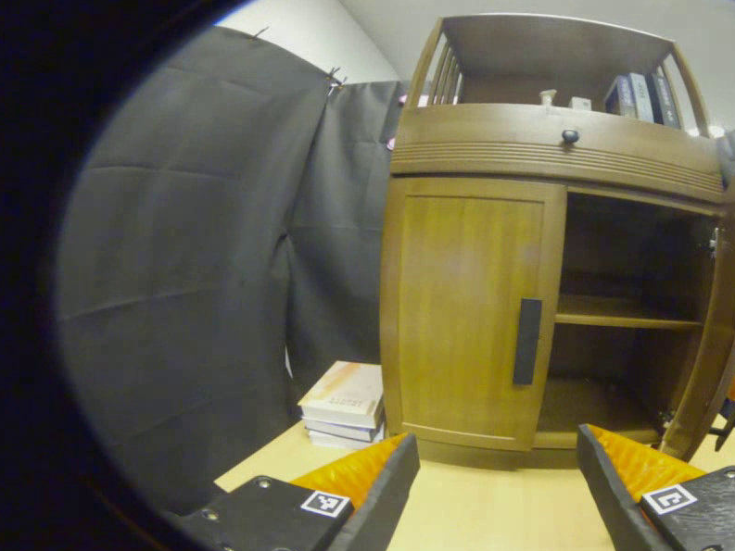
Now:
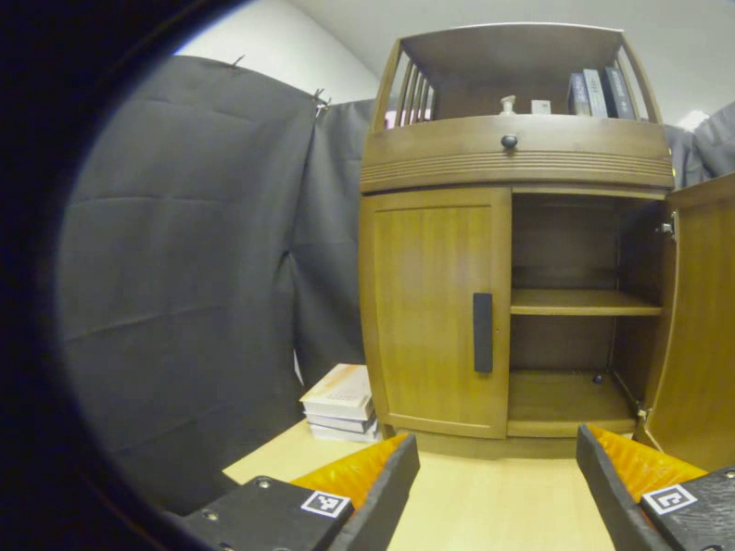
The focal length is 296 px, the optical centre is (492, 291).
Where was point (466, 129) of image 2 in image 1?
[519, 117]
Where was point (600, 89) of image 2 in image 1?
[647, 95]
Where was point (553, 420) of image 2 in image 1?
[575, 430]
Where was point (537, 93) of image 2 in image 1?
[577, 91]
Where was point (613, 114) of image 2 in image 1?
[659, 122]
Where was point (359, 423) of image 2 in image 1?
[365, 431]
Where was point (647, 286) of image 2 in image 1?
[678, 300]
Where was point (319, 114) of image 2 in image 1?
[332, 93]
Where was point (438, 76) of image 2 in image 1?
[473, 62]
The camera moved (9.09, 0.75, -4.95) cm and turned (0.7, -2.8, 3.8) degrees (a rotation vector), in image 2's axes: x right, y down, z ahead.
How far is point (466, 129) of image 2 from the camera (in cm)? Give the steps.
Same point in image 1: (519, 117)
Lens distortion: too large to triangulate
Depth ≈ 45.5 cm
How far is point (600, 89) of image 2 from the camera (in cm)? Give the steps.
Same point in image 1: (647, 95)
Lens distortion: too large to triangulate
Depth ≈ 51.2 cm
